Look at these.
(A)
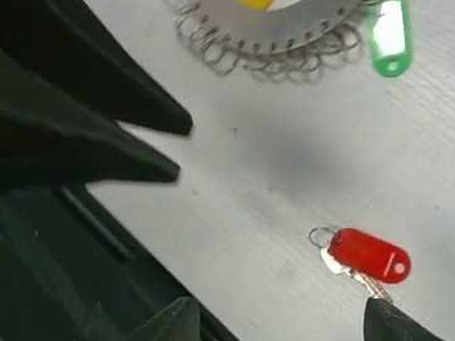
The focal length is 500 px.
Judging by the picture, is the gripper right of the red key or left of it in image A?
left

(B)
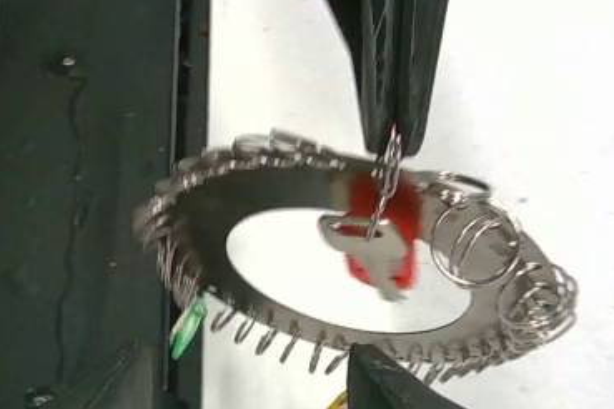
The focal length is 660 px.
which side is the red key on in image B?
right

